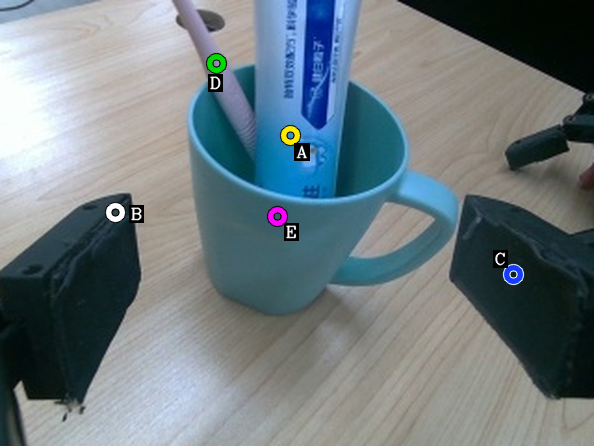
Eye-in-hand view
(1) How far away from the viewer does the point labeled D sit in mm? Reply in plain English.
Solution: 159 mm, roughly.
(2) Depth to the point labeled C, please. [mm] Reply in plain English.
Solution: The camera is 83 mm from the point labeled C.
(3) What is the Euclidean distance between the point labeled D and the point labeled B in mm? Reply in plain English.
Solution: I get 95 mm.
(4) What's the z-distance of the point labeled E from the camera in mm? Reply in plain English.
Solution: 141 mm, roughly.
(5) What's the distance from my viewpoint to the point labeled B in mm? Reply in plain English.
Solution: 87 mm.
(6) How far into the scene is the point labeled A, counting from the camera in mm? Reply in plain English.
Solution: About 159 mm.
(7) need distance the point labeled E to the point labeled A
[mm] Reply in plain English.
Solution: My estimate is 37 mm.
